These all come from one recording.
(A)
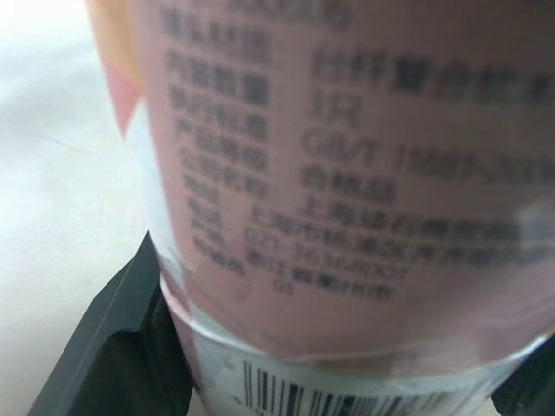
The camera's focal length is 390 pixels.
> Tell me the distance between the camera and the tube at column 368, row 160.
about 41 millimetres
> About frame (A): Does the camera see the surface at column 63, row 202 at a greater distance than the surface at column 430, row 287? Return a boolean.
true
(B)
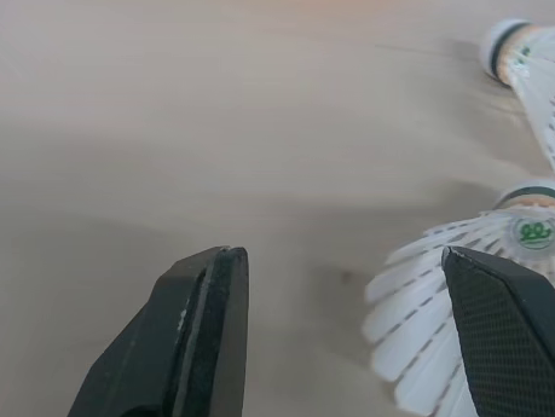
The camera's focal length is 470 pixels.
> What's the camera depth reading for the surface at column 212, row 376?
about 64 millimetres
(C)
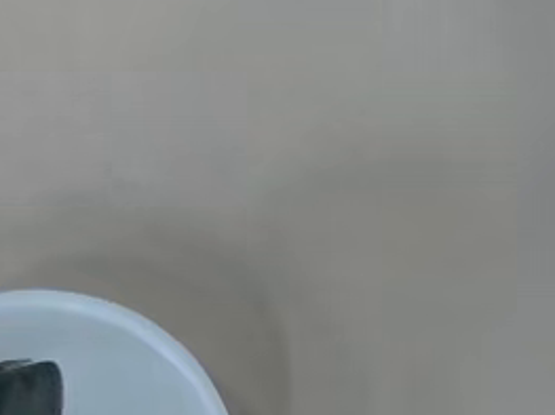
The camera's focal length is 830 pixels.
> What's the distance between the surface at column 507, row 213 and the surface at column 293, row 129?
about 37 millimetres
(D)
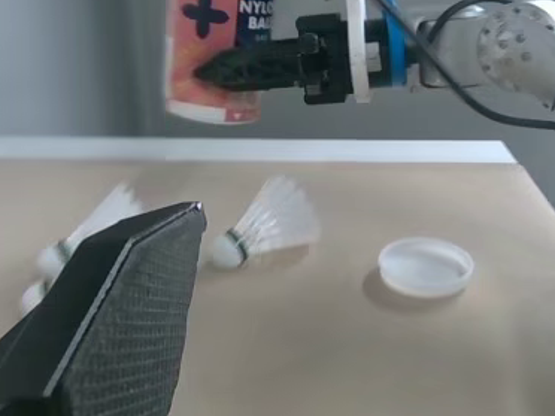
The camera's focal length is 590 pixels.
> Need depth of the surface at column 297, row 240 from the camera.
about 461 millimetres
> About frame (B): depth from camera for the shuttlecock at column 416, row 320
about 120 millimetres
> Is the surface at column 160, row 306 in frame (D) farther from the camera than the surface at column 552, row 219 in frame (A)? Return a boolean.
true
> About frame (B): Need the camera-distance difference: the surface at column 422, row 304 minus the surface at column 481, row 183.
about -31 millimetres
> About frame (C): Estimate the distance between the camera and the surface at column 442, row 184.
about 136 millimetres
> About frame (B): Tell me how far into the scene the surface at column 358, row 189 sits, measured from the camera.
about 148 millimetres
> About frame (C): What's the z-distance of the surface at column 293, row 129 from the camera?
about 136 millimetres
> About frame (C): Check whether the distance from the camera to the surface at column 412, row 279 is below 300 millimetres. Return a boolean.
true
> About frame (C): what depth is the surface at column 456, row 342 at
about 130 millimetres
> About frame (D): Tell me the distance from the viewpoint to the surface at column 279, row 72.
about 410 millimetres
